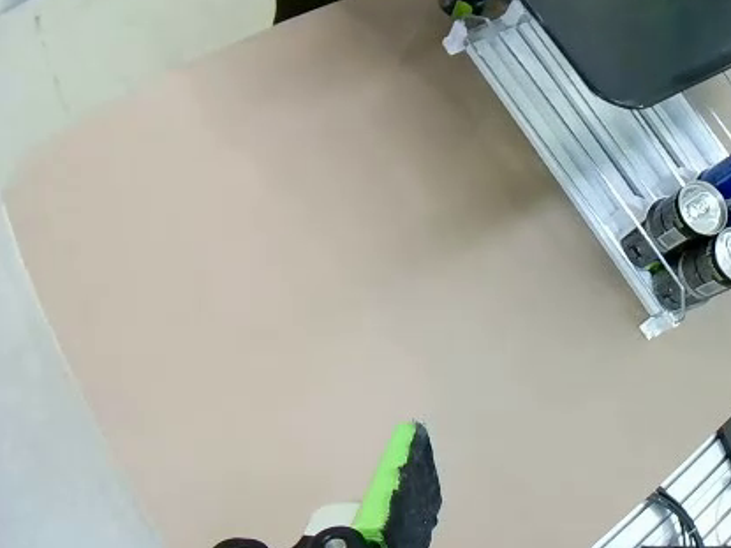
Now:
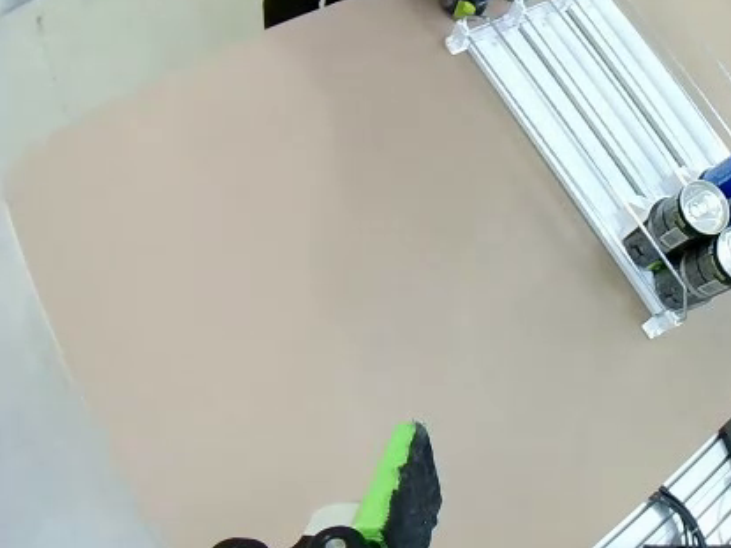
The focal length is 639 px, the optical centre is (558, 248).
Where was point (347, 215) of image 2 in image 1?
[346, 216]
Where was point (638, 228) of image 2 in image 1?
[636, 228]
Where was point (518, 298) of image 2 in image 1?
[516, 299]
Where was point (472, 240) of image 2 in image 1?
[471, 241]
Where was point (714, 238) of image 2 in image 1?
[712, 239]
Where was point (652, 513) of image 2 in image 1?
[650, 514]
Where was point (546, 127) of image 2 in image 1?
[545, 128]
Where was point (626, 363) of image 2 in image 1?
[624, 364]
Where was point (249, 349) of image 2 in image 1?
[247, 350]
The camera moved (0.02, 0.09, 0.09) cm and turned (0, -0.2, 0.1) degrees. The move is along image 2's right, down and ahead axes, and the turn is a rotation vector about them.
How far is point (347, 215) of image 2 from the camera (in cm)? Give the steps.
In image 1: (346, 216)
Lens distortion: too large to triangulate
Depth by eye ≈ 55.8 cm
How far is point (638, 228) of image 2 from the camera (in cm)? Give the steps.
In image 1: (636, 228)
Lens distortion: small
Without the rotation = (636, 228) rotated by (0, 0.2, -0.1) degrees = (638, 228)
Disparity in x = 638 - 638 = 0 px, too small to triangulate
Depth by eye ≈ 62.8 cm
